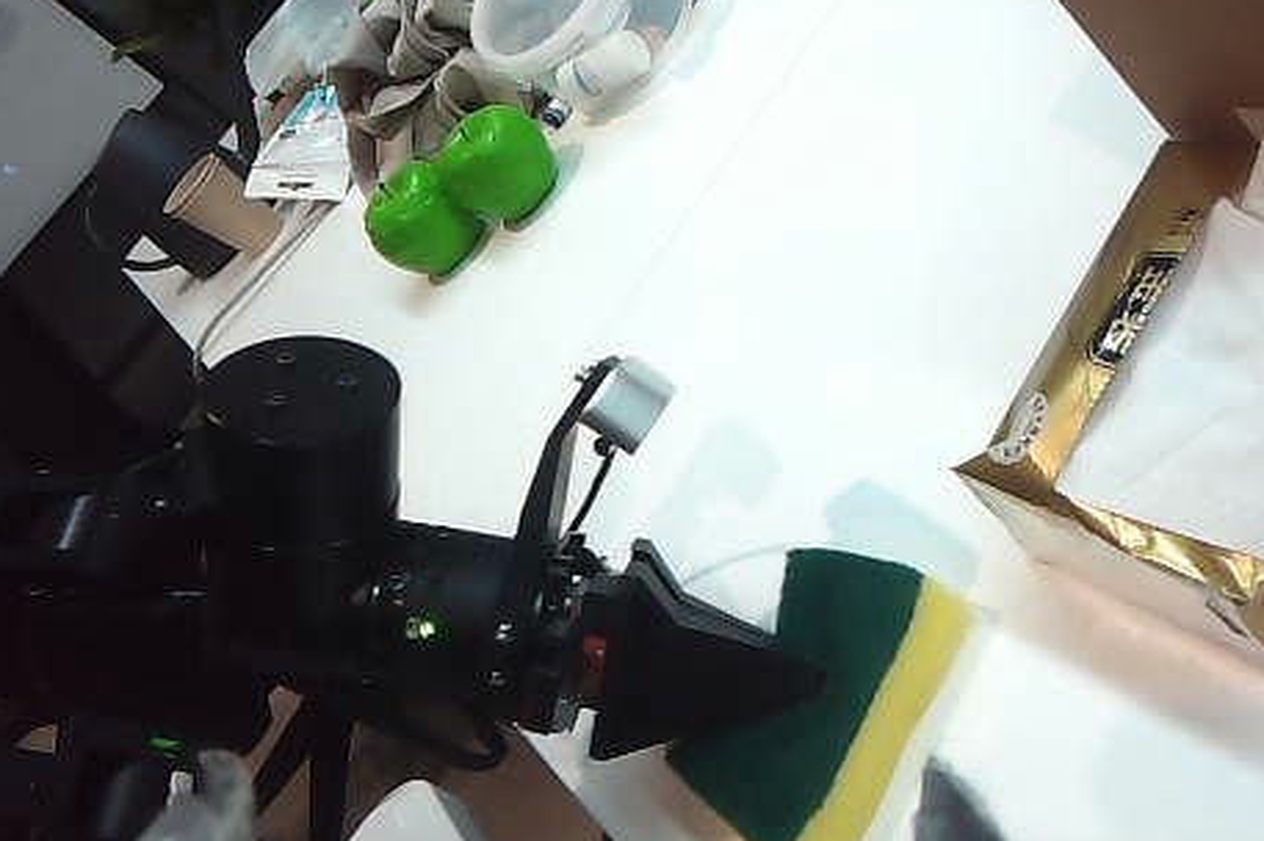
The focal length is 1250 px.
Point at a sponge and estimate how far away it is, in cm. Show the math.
Pixel: (850, 715)
Opposite edges: (741, 835), (909, 564)
Apparent size = sqrt((909 - 741)^2 + (835 - 564)^2) = 319 px
True size ≈ 10.5 cm
Depth = focal length * true size / apparent size = 1250 * 10.5 / 319 = 41.1 cm
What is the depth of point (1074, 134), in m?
0.538
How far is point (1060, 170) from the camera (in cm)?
52.9
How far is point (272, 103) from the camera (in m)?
1.467
